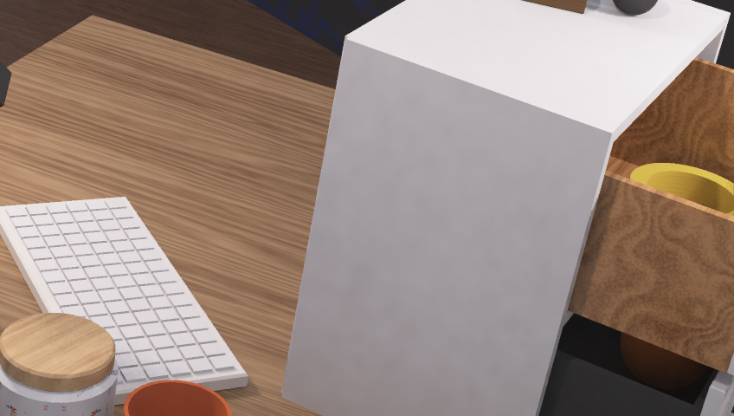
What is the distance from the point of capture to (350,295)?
4.035 ft

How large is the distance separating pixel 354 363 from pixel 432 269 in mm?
116

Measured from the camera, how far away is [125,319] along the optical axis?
4.354ft

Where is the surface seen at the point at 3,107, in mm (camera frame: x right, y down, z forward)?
(-381, -105, 1669)

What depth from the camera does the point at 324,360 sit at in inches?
49.78

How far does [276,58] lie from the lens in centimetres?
427.4

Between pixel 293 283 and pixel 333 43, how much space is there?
2960 mm

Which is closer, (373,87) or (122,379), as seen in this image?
(373,87)

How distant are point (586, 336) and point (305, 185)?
1.162 feet

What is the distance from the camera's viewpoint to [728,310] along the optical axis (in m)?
1.114

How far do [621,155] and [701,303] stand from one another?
0.314 m

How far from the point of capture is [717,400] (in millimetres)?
1140

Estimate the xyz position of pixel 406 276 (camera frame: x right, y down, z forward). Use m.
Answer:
(0.030, 0.051, 1.200)

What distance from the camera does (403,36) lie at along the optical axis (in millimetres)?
1174

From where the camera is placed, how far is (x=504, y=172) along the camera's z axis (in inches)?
44.54

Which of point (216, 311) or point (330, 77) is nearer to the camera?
point (216, 311)

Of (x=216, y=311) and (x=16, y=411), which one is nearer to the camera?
(x=16, y=411)
